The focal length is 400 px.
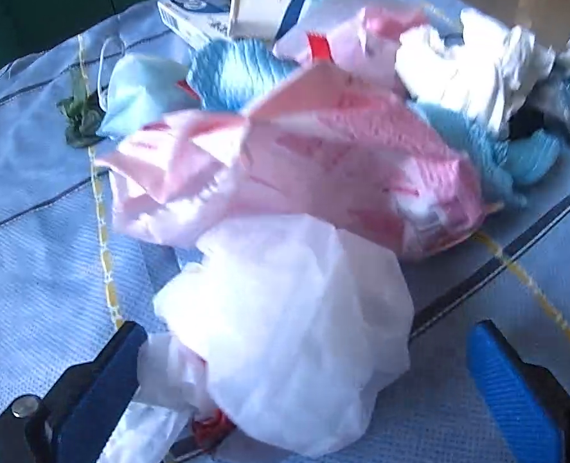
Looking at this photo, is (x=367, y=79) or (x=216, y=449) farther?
(x=367, y=79)

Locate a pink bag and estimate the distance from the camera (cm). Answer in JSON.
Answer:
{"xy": [297, 162], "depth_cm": 13.3}

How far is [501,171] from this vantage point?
0.182m

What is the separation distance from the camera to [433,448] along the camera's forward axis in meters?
0.125

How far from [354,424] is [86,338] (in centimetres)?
12.8

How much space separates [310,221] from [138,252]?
0.357ft

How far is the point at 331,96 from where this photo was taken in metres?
0.132

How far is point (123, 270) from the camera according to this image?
0.186 metres

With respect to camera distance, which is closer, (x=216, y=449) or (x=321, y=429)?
(x=321, y=429)

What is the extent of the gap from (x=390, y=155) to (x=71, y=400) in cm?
12.8

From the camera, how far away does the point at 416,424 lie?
0.132 m

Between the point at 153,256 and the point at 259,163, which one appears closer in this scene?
the point at 259,163

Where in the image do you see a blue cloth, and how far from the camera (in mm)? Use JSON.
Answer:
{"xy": [20, 252], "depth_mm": 200}

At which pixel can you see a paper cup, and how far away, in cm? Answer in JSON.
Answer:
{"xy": [258, 5], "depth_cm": 27.1}

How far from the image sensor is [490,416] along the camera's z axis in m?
0.128

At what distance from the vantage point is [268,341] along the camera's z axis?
105mm

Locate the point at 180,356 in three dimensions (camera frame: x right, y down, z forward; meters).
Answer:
(-0.032, 0.038, 0.112)

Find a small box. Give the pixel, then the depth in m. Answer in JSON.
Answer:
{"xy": [194, 18], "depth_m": 0.310}

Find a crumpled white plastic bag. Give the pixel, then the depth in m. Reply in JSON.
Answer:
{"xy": [297, 336], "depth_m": 0.105}

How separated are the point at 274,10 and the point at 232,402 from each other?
273mm

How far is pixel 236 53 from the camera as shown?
0.190m

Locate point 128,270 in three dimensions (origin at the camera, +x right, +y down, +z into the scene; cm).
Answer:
(-7.8, 2.0, 18.6)

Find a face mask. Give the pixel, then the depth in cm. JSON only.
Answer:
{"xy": [142, 92], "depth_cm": 21.1}
